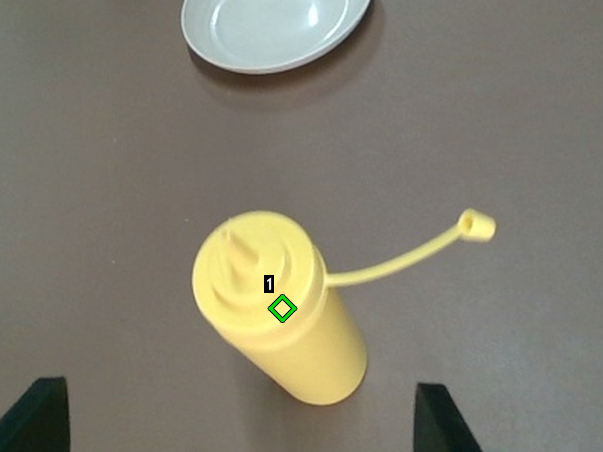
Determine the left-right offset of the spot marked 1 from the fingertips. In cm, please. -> 1.0 to the right
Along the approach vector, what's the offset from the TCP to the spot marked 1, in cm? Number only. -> 9.6
